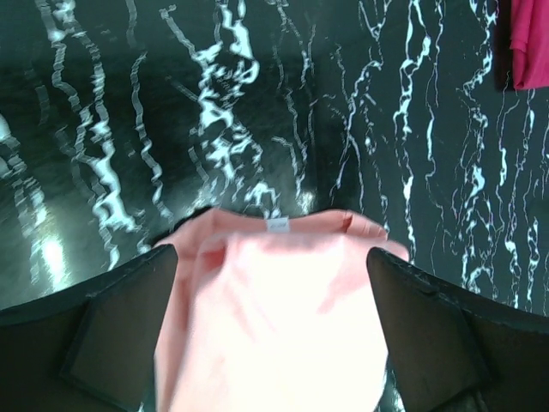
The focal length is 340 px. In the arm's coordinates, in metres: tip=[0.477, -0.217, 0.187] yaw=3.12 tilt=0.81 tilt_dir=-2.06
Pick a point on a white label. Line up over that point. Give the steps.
White label: pixel (279, 225)
Spot straight below the gripper: (193, 202)
Gap right in the picture ≈ 0.084 m
Gap up in the picture ≈ -0.027 m
Picture right, in the arm's axes = (cos(yaw), sin(yaw)) = (cos(3.12), sin(3.12)) = (-1.000, 0.022)
Picture up, in the arm's axes = (-sin(yaw), cos(yaw)) = (-0.022, -1.000)
Move = gap right · picture right + gap up · picture up = 0.084 · (-1.000, 0.022) + (-0.027) · (-0.022, -1.000) = (-0.083, 0.029) m
Target = tip + move = (0.477, -0.217) + (-0.083, 0.029) = (0.394, -0.188) m
Distance to move = √((-0.083)² + 0.029²) = 0.088 m
Already lined up (within 0.02 m)? 0.088 ≥ 0.02, so no
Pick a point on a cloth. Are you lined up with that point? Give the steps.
Cloth: pixel (271, 328)
Spot straight below the gripper: (193, 202)
Gap right in the picture ≈ 0.060 m
Gap up in the picture ≈ -0.116 m
Picture right, in the arm's axes = (cos(yaw), sin(yaw)) = (cos(3.12), sin(3.12)) = (-1.000, 0.022)
Picture up, in the arm's axes = (-sin(yaw), cos(yaw)) = (-0.022, -1.000)
Move = gap right · picture right + gap up · picture up = 0.060 · (-1.000, 0.022) + (-0.116) · (-0.022, -1.000) = (-0.057, 0.117) m
Target = tip + move = (0.477, -0.217) + (-0.057, 0.117) = (0.420, -0.100) m
Distance to move = √((-0.057)² + 0.117²) = 0.130 m
Lined up (within 0.02 m)? 0.130 ≥ 0.02, so no
